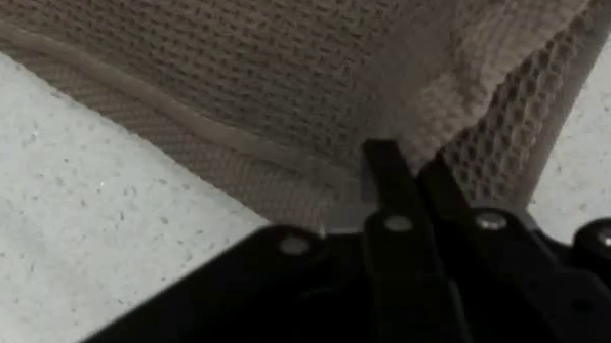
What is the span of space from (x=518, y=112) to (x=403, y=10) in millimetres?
47

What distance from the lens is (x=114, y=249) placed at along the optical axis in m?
0.28

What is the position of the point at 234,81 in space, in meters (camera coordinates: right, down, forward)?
(-0.022, -0.028, 0.231)

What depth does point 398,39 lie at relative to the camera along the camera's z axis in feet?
0.68

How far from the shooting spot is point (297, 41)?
0.22 metres

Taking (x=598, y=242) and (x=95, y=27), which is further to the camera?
(x=95, y=27)

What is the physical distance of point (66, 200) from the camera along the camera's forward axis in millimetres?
276

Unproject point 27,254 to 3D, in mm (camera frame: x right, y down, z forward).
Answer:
(-109, 32, 290)

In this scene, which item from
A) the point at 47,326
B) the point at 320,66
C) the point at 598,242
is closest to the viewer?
the point at 598,242

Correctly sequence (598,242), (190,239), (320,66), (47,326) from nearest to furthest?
1. (598,242)
2. (320,66)
3. (190,239)
4. (47,326)

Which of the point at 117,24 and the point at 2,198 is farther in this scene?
the point at 2,198

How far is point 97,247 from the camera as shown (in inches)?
11.01

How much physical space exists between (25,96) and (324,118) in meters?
0.12

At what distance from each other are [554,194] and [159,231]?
13.4cm

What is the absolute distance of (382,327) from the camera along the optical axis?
3.68 inches

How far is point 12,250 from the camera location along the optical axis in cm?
29.1

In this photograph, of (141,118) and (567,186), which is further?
(141,118)

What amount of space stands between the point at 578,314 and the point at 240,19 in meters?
0.15

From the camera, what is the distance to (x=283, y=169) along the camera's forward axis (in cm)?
24.1

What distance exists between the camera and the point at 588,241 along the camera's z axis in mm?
121

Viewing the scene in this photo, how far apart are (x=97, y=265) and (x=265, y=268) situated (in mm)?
186

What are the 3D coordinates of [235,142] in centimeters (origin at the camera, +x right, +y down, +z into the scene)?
(-2.3, -0.9, 23.9)

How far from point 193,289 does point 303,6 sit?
13.0 cm
